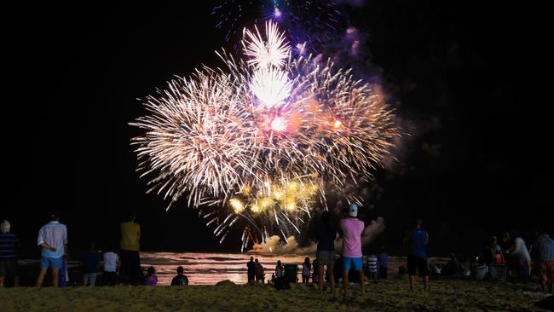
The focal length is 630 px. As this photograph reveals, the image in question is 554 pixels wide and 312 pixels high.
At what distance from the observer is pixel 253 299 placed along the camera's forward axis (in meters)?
12.3

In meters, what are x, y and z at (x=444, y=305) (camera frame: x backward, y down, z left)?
(-12.26, 2.91, -3.26)

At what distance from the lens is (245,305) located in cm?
1152

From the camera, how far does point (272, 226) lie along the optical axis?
216 feet

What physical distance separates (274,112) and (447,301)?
961 inches

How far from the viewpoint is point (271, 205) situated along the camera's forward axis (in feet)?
192

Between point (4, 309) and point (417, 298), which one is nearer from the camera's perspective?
point (4, 309)

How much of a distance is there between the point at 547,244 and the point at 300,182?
34509 mm

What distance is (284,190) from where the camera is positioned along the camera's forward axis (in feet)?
173

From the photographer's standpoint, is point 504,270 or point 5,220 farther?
point 504,270

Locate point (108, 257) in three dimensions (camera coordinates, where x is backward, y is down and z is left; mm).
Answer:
(-16719, 2683, 4472)

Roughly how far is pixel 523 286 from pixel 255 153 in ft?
72.2

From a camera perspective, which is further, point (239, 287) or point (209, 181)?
point (209, 181)

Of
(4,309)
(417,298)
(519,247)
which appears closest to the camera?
(4,309)

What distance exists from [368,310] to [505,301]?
12.4 feet

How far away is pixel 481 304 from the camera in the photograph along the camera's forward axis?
12.6m

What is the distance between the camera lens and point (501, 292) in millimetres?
15070

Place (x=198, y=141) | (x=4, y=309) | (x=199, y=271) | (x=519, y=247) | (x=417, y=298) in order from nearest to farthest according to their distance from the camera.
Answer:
1. (x=4, y=309)
2. (x=417, y=298)
3. (x=519, y=247)
4. (x=198, y=141)
5. (x=199, y=271)

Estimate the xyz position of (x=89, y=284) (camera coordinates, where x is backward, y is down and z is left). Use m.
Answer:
(-17.81, 3.63, 5.30)

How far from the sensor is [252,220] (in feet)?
209

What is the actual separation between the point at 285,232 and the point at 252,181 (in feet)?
92.4

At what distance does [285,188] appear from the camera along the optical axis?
5062 cm

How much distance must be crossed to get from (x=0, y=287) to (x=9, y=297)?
1.83 metres
